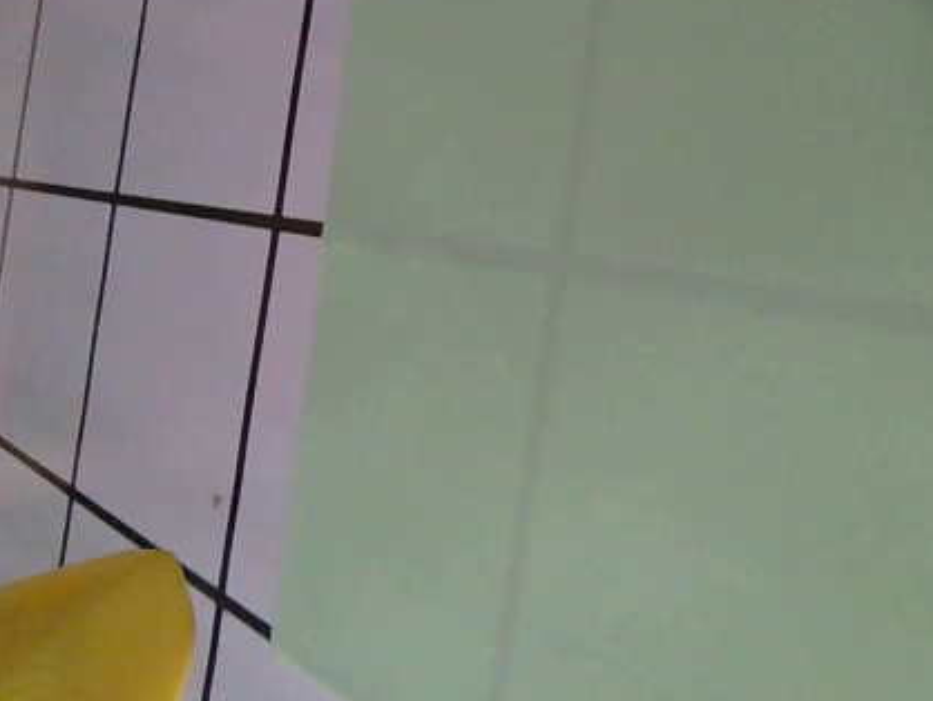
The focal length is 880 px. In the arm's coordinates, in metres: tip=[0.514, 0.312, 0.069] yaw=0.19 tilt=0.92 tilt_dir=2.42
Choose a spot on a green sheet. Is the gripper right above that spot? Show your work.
Green sheet: pixel (813, 119)
Going straight down, the gripper lands at: (800, 546)
Offset right in the picture ≈ 0.010 m
Offset up in the picture ≈ 0.065 m
Picture right, in the arm's axes = (cos(yaw), sin(yaw)) = (cos(0.19), sin(0.19)) = (0.982, 0.189)
Picture up, in the arm's axes = (-sin(yaw), cos(yaw)) = (-0.189, 0.982)
Move = offset right × picture right + offset up × picture up = 0.010 × (0.982, 0.189) + 0.065 × (-0.189, 0.982) = (-0.002, 0.066) m
New position = tip + move = (0.514, 0.312) + (-0.002, 0.066) = (0.512, 0.378) m
Distance to move = √((-0.002)² + 0.066²) = 0.066 m
Lined up (within 0.02 m)? 0.066 ≥ 0.02, so no
